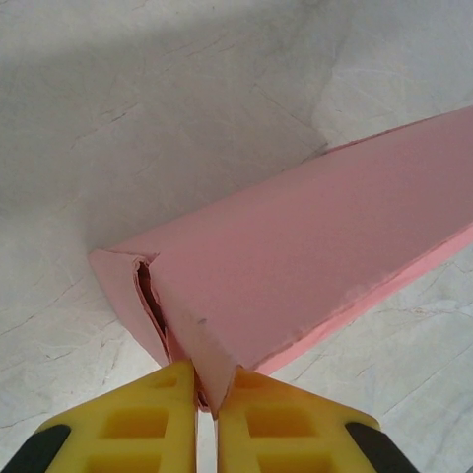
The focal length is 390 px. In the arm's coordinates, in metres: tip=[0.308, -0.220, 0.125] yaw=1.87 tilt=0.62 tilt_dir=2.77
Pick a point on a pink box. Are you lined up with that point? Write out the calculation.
Pink box: at (243, 281)
Going straight down, the gripper lands at: (119, 316)
Offset right in the picture ≈ 0.005 m
Offset up in the picture ≈ 0.024 m
Picture right, in the arm's axes = (cos(yaw), sin(yaw)) = (cos(1.87), sin(1.87)) = (-0.295, 0.956)
Picture up, in the arm's axes = (-sin(yaw), cos(yaw)) = (-0.956, -0.295)
Move = offset right * picture right + offset up * picture up = 0.005 * (-0.295, 0.956) + 0.024 * (-0.956, -0.295) = (-0.024, -0.002) m
Goal = tip + move = (0.308, -0.220) + (-0.024, -0.002) = (0.284, -0.222) m
Distance to move = sqrt((-0.024)^2 + (-0.002)^2) = 0.024 m
Lined up (within 0.02 m)? 0.024 >= 0.02, so no
